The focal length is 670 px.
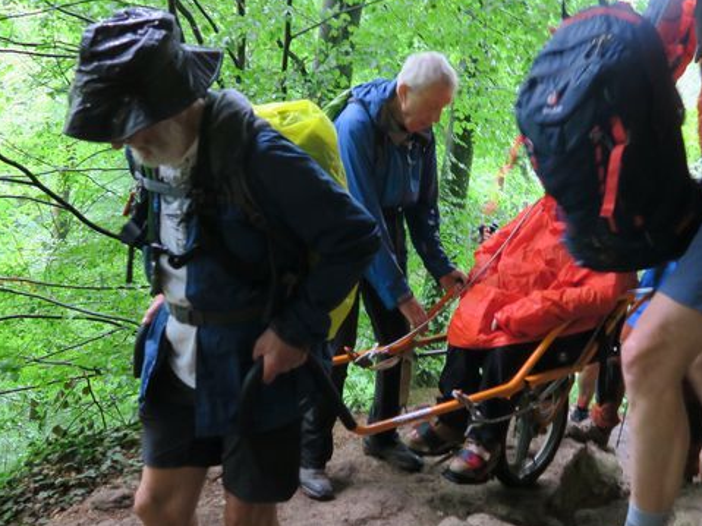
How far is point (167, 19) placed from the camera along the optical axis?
6.72 feet

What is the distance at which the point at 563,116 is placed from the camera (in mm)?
1855

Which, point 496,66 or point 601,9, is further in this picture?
point 496,66

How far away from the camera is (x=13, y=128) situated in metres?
8.87

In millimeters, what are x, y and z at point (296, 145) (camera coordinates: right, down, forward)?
(-173, -379, 2171)

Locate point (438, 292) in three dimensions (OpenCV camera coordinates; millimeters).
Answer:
(1045, 347, 7856)

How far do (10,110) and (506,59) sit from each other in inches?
252

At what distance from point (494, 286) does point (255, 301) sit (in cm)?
201

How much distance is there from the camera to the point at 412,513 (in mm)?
3759

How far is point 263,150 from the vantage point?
201 centimetres

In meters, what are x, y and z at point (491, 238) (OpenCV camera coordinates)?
(0.87, -0.15, 4.09)

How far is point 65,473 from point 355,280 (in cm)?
404

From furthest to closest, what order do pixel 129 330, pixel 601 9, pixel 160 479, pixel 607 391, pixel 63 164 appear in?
1. pixel 63 164
2. pixel 129 330
3. pixel 607 391
4. pixel 160 479
5. pixel 601 9

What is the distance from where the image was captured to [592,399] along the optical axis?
5.84 metres

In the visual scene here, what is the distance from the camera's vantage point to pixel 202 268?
2.15 m

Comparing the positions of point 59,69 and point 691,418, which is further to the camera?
point 59,69

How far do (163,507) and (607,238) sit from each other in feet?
5.77

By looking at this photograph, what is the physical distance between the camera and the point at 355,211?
2120 mm

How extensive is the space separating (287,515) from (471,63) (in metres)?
5.05

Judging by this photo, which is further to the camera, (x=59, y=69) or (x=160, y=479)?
(x=59, y=69)

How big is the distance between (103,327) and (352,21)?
406cm

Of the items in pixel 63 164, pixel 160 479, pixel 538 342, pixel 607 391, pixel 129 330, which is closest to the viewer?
pixel 160 479

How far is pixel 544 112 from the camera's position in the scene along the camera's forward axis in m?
1.91
